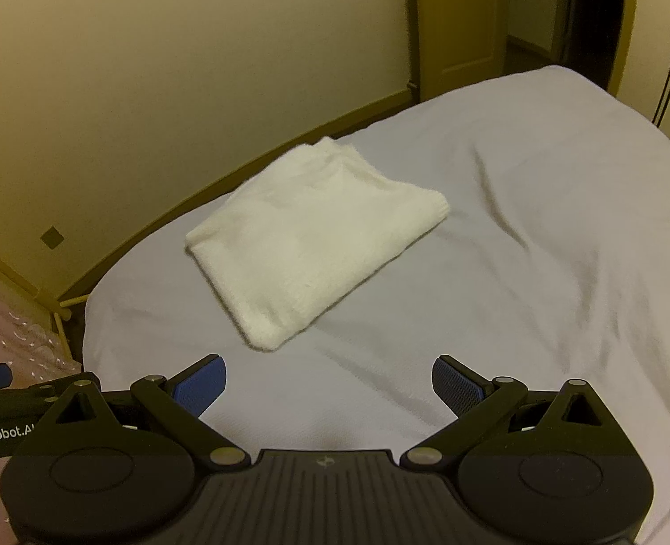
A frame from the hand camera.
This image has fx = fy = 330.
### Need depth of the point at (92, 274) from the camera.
48.0 inches

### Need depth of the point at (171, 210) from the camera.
51.8 inches

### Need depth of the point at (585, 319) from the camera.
14.0 inches

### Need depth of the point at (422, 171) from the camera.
20.6 inches

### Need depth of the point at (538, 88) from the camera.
25.8 inches

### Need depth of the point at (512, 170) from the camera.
19.5 inches

